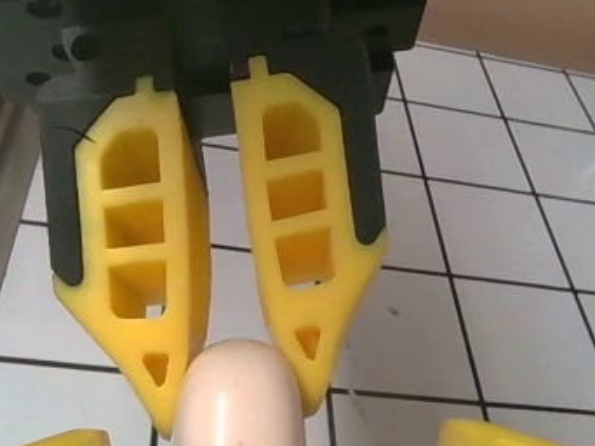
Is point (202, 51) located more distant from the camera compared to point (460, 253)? No.
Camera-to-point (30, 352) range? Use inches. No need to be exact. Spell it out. Fifteen inches.
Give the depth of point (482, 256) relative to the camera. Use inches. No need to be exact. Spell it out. Twenty-one inches.
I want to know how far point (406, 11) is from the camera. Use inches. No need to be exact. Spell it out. Six inches.
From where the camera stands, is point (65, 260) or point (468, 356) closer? Point (65, 260).
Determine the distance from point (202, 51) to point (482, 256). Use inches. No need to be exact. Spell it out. Sixteen inches.
